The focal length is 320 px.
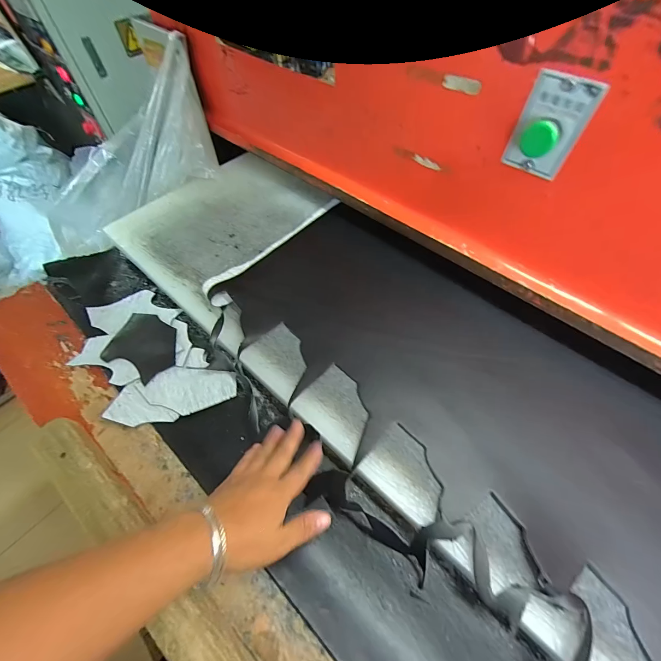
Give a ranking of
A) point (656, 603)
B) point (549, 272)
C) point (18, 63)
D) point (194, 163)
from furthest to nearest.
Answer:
1. point (18, 63)
2. point (194, 163)
3. point (549, 272)
4. point (656, 603)

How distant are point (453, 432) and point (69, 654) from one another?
15.01 inches

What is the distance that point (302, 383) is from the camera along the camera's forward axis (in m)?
0.434

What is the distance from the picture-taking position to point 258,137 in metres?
0.631

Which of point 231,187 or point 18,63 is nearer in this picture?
point 231,187

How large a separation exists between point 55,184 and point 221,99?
912 millimetres

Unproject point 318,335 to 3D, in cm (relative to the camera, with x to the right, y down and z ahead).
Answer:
(-1.8, 0.7, 47.9)

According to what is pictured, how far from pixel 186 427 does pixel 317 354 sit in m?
0.203

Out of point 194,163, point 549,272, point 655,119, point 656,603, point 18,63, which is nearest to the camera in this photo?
point 655,119

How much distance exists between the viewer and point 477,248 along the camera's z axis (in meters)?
0.465

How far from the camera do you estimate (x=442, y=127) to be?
39.9 centimetres

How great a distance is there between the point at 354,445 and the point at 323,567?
130 mm

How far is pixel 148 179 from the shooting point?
68.9 centimetres

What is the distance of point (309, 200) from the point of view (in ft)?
2.041

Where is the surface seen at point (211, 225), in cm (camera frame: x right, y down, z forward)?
(-22.6, -20.0, 60.3)

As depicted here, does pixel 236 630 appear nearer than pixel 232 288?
Yes

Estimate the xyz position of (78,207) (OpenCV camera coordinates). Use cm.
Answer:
(-61.1, -29.9, 77.1)

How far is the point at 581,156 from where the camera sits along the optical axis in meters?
0.326

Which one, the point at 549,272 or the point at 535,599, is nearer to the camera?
the point at 535,599

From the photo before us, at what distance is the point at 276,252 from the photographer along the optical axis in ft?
1.823

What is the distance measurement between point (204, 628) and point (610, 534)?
1.379 feet

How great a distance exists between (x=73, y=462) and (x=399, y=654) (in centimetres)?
39.3

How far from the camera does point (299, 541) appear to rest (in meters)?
0.309
